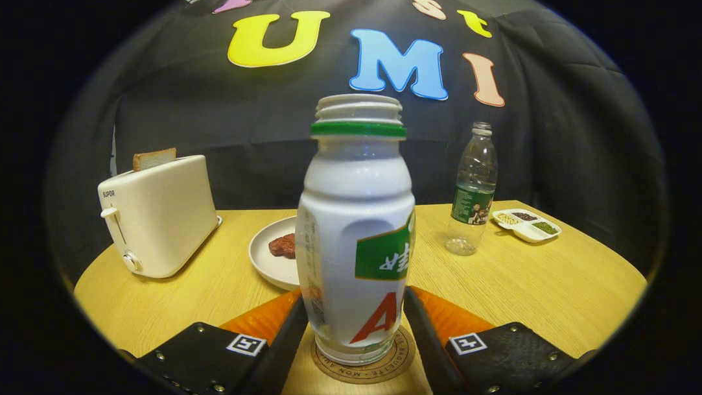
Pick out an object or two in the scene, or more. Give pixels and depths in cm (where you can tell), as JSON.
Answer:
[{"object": "worktop", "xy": [556, 285]}, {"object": "toaster", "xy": [157, 216]}, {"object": "round coaster", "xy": [365, 363]}, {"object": "clear bottle", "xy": [474, 189]}, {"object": "plate", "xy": [268, 258], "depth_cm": 27.5}]

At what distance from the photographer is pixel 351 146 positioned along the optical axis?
7.8 centimetres

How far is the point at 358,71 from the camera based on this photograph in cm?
50.5

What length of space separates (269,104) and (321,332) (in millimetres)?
590

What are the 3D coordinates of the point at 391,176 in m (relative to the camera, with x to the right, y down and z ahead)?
(0.016, -0.010, 0.081)

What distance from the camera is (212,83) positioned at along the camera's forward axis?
42.3 cm

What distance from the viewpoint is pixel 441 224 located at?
15.70 inches

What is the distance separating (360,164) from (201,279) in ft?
0.971

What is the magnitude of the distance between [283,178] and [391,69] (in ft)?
1.639

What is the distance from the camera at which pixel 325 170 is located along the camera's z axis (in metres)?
0.081

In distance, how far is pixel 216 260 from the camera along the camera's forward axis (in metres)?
0.268

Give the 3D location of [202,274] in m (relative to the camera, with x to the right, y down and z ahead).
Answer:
(-0.220, 0.127, 0.227)

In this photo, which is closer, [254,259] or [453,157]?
[254,259]

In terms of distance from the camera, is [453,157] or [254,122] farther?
[453,157]

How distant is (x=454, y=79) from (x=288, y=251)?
76.9cm

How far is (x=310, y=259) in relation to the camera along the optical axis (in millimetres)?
87

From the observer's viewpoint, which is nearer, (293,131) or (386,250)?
(386,250)

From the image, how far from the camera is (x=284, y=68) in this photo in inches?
18.29
